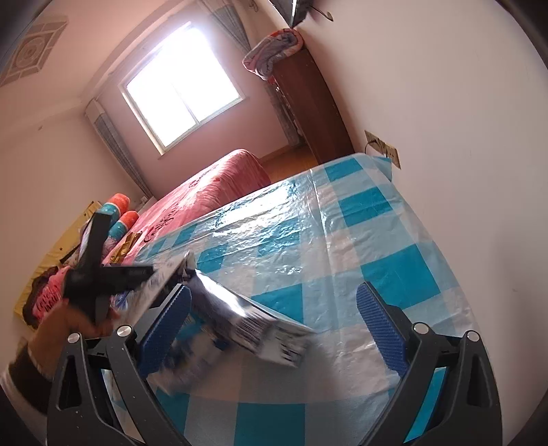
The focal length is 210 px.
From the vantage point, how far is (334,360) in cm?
12.4

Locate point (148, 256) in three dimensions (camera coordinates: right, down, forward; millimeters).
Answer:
(-312, 72, 446)

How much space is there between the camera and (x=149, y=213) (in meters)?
1.706

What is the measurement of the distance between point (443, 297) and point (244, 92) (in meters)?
2.671

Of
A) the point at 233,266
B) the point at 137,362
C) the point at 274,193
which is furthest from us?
the point at 274,193

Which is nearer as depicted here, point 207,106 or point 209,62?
point 209,62

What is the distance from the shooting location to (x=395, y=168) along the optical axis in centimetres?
78.3

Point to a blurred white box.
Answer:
(240, 319)

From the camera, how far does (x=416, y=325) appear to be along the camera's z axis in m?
0.064

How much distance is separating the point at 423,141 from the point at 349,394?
62.1 centimetres

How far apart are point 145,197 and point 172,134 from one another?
1.003 metres

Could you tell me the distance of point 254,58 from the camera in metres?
1.058

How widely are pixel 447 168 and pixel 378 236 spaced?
1.370 feet

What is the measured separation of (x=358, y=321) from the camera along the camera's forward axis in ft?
0.457

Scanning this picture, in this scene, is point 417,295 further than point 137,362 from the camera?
Yes

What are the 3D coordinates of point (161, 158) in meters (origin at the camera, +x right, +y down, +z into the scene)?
(-1.652, -0.989, 2.620)

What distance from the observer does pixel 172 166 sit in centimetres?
269.3

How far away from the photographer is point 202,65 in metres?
1.939
